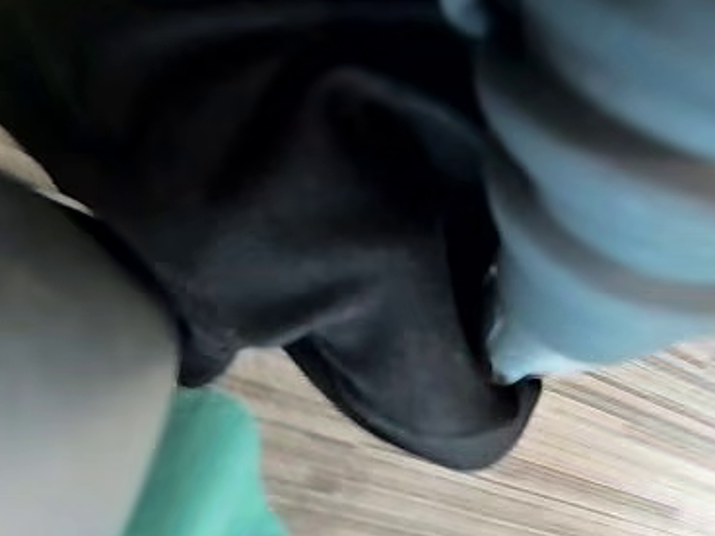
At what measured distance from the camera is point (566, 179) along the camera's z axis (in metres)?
0.07

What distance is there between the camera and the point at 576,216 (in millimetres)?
78

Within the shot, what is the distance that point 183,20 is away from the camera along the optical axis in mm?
103

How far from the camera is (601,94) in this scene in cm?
6.9

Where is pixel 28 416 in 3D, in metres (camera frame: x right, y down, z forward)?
(-0.073, 0.033, 0.140)

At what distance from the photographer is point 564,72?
0.232ft

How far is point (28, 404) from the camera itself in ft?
0.46

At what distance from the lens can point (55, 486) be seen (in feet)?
0.48

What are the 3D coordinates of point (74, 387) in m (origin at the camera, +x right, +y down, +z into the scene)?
(-0.068, 0.029, 0.151)

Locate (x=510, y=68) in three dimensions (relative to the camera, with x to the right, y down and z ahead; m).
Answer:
(0.020, -0.026, 0.076)

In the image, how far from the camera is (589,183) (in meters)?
0.07

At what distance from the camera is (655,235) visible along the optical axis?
7.4cm
